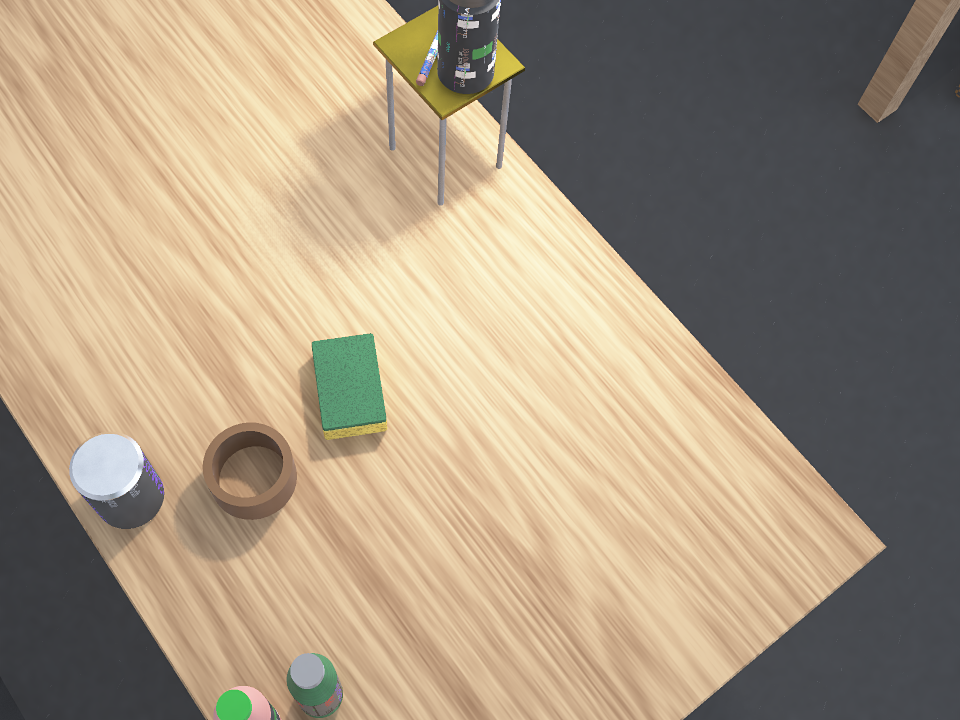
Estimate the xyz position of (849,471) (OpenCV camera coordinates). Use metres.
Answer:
(0.717, 0.216, 2.172)

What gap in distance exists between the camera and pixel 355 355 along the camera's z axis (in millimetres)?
1281

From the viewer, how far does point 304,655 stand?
3.361 ft

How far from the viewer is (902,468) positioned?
2179 millimetres

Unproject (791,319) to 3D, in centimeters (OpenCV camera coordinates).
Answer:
(64.2, -8.4, 230.7)

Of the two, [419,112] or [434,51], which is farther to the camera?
[419,112]

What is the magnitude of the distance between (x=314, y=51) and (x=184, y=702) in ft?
3.712

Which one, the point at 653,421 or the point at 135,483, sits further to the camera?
the point at 653,421

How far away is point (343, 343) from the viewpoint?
1.287 m

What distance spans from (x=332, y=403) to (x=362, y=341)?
8.4 centimetres

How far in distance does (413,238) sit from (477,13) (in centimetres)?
34.3

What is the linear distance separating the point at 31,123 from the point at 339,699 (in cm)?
83.6

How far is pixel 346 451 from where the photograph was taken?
1.268 metres

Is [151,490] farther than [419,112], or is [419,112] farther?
[419,112]

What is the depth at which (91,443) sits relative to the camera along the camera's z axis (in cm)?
114.2

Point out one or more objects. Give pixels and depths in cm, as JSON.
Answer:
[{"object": "bottle", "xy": [315, 685], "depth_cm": 102.0}, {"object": "pencil", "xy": [428, 62], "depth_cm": 124.5}]

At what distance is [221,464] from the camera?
124.6cm

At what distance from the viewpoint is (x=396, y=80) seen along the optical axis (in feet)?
4.894
